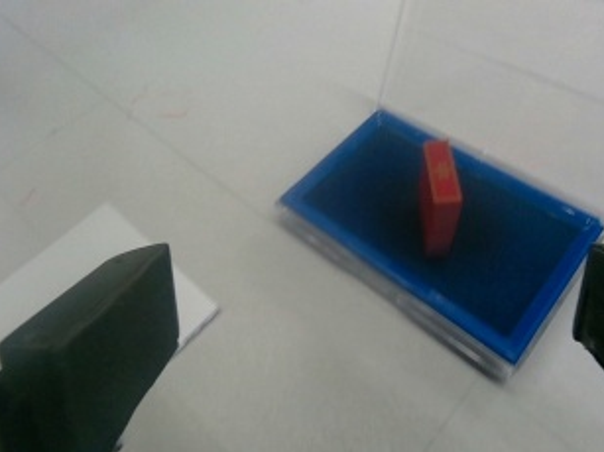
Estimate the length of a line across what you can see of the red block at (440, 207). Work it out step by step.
Actual size ≈ 5.1 cm
Edges: (440, 140), (440, 256)
Apparent size = 256 - 140 = 116 px
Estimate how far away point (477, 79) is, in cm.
23.9
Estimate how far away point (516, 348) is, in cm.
16.9
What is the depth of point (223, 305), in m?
0.209
